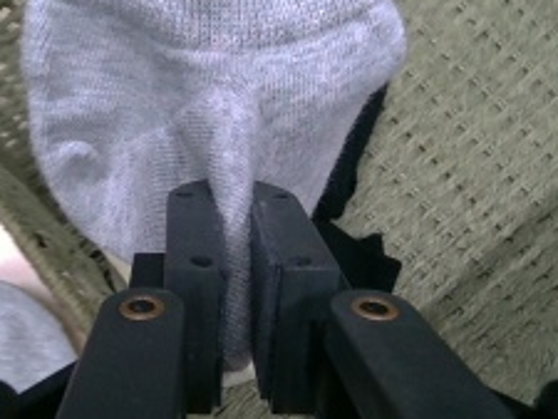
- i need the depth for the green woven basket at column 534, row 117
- It's 0.328 m away.
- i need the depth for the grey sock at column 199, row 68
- It's 0.116 m away.
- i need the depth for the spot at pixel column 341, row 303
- It's 0.080 m away.
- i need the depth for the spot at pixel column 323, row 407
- It's 0.084 m away.
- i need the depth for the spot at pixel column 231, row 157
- It's 0.111 m away.
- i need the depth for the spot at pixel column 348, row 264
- It's 0.277 m away.
